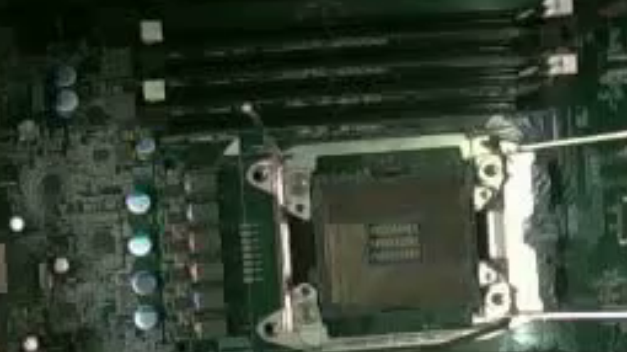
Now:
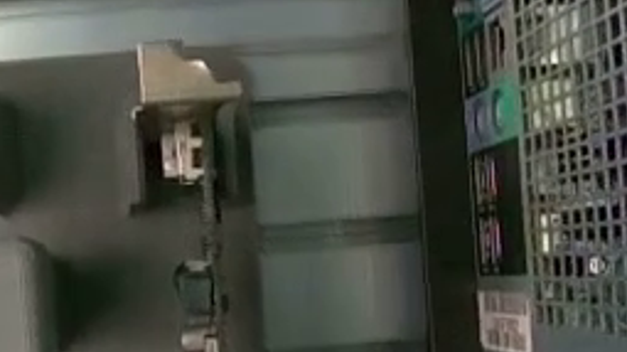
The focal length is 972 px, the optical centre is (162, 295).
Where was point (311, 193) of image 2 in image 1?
out of view
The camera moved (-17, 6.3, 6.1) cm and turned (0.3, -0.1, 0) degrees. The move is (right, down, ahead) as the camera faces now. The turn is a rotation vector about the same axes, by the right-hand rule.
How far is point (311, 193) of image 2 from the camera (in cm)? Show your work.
Same point in image 1: out of view, so can't triangulate
Depth by eye ≈ 30.8 cm
